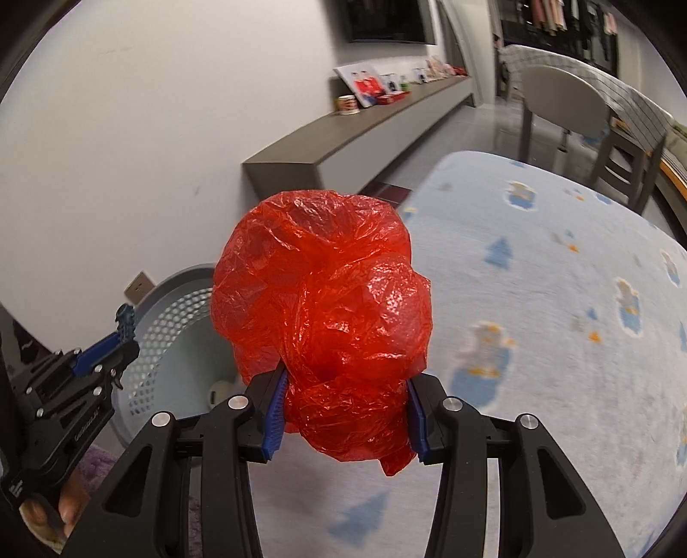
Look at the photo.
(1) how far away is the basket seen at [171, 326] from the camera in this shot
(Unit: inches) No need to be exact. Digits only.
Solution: 14
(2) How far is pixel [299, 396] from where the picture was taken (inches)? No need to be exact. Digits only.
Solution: 3
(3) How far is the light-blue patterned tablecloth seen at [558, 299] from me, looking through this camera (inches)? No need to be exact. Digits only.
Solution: 8
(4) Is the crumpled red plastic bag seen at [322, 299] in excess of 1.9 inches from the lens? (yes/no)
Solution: yes
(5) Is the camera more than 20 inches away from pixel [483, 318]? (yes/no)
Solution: no
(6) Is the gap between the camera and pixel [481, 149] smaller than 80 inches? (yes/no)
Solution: yes
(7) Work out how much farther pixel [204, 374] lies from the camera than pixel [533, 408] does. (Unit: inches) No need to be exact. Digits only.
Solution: 10
